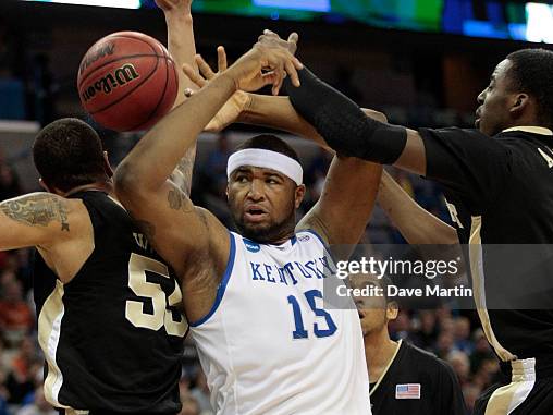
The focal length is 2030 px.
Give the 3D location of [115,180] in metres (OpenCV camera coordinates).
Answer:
(-0.60, -0.10, 7.59)

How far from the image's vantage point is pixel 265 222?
855cm

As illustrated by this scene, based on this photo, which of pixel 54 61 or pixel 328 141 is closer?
pixel 328 141

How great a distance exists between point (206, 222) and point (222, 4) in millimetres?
17631

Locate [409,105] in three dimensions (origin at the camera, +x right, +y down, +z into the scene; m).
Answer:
(2.32, -1.78, 35.29)

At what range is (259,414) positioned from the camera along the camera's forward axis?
7847 millimetres

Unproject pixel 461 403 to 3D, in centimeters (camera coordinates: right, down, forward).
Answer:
(102, 109, 1126)

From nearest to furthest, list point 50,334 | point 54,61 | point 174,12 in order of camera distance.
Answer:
point 50,334, point 174,12, point 54,61

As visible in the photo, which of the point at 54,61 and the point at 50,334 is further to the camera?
the point at 54,61

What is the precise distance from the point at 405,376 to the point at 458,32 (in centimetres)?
1746

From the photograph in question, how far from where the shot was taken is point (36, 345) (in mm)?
21071

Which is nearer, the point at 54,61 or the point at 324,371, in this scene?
the point at 324,371

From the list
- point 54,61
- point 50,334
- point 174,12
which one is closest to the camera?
point 50,334

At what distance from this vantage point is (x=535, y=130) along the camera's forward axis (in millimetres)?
8336

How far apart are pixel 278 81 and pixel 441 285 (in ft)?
30.3

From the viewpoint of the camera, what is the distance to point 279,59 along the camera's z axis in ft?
26.8

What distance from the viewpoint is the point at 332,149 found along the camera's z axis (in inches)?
326

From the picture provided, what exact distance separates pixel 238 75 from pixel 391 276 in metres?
7.58

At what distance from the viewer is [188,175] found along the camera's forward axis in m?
8.91

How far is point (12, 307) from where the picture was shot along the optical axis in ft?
72.1

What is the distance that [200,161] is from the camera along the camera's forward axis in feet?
98.3

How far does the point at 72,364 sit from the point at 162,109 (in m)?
1.35

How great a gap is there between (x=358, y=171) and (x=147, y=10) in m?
15.7
